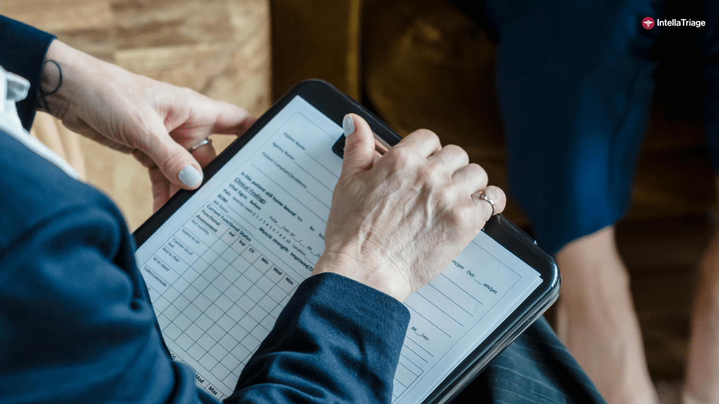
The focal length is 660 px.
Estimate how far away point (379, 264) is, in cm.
35.6
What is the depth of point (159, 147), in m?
0.43
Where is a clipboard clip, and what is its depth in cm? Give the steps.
Location: (377, 147)
Opposite edges: (332, 147), (390, 146)
Apparent size = sqrt((390 - 332)^2 + (147 - 146)^2) = 58 px
True size ≈ 3.6 cm
Distance = focal length * true size / apparent size = 660 * 3.6 / 58 = 41.0 cm
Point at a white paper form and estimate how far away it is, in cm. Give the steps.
Location: (282, 249)
Opposite edges: (153, 234), (516, 303)
Apparent size = sqrt((516 - 153)^2 + (303 - 234)^2) = 369 px
True size ≈ 21.7 cm
Distance = focal length * true size / apparent size = 660 * 21.7 / 369 = 38.8 cm
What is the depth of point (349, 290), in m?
0.34
